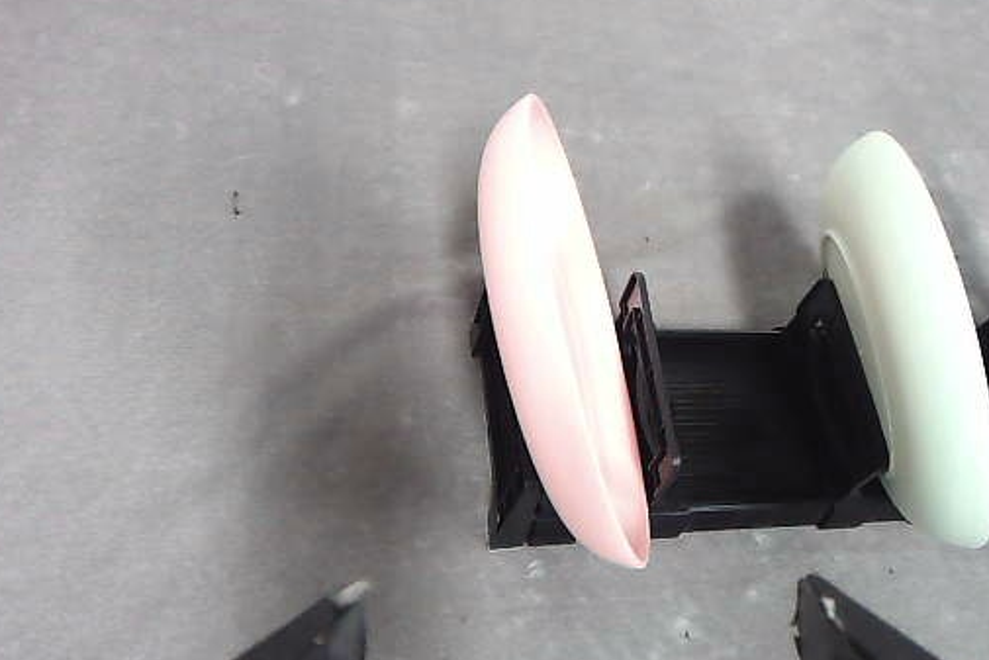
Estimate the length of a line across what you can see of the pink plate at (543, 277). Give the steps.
True size: about 16.4 cm
Opposite edges: (510, 110), (599, 554)
Apparent size = sqrt((599 - 510)^2 + (554 - 110)^2) = 453 px
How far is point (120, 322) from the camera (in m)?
0.432
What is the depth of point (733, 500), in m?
0.454
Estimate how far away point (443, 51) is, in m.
0.574
